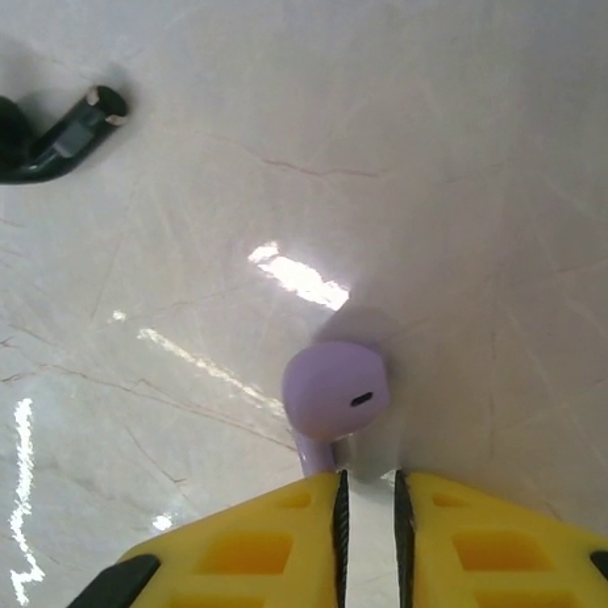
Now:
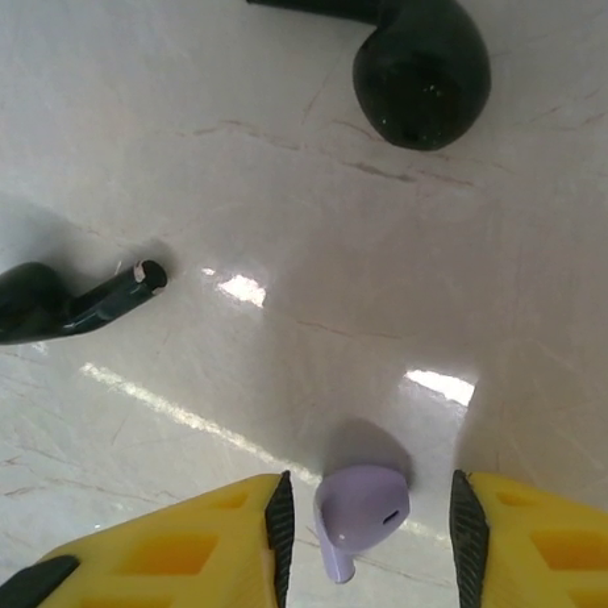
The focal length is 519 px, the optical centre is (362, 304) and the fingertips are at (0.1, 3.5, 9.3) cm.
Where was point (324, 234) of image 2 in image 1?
[287, 40]
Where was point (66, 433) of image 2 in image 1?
[49, 310]
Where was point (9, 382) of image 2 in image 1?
out of view
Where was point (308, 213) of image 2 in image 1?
[270, 13]
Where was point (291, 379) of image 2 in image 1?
[260, 236]
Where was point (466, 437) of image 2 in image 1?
[455, 311]
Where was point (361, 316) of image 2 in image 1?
[332, 149]
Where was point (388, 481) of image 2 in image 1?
[360, 359]
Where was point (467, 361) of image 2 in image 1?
[454, 203]
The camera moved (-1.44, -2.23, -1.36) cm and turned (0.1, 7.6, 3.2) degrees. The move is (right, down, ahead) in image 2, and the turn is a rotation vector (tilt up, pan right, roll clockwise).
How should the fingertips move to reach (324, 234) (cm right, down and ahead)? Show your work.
Same point in image 1: (287, 40)
Lens distortion: small
With the camera's turn undone = (287, 40) rotated by (-0.1, -7.6, -3.2) degrees = (200, 40)
Parallax in y = 40 - 234 = -194 px
Pixels from centre = 40 - 304 = -264 px
Depth = (focal length × move down - pixels from centre × move ahead) / parallax = (519 × (-2.23) - (-264) × (-1.36)) / (-194) = (-1157.37 - 359.04) / (-194) = -1516.41 / (-194) = 7.8 cm
Right of the camera = (x - centre x) × depth / focal length = (324 - 362) × 7.8 / 519 = -0.6 cm
Down from the camera = (y - centre y) × depth / focal length = (234 - 304) × 7.8 / 519 = -1.1 cm
Offset = (right, down, depth) - fingertips = (-0.6, -1.1, 7.8) - (0.1, 3.5, 9.3) = (-0.7, -4.6, -1.5) cm
Between the fingers? no
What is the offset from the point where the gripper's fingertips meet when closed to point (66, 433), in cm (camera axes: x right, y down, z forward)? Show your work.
Same point in image 1: (49, 310)
Lens distortion: small
With the camera's turn undone = (49, 310) rotated by (-0.1, -7.6, -3.2) degrees = (-53, 333)
Parallax in x = -53 - 66 = -119 px
Pixels from centre = -53 - 362 = -415 px
Depth = (focal length × move right - pixels from centre × move ahead) / parallax = (519 × (-1.44) - (-415) × (-1.36)) / (-119) = (-747.36 - 564.4) / (-119) = -1311.76 / (-119) = 11.0 cm
Right of the camera = (x - centre x) × depth / focal length = (66 - 362) × 11.0 / 519 = -6.3 cm
Down from the camera = (y - centre y) × depth / focal length = (433 - 304) × 11.0 / 519 = 2.7 cm
Offset = (right, down, depth) - fingertips = (-6.3, 2.7, 11.0) - (0.1, 3.5, 9.3) = (-6.4, -0.8, 1.7) cm
Between the fingers? no
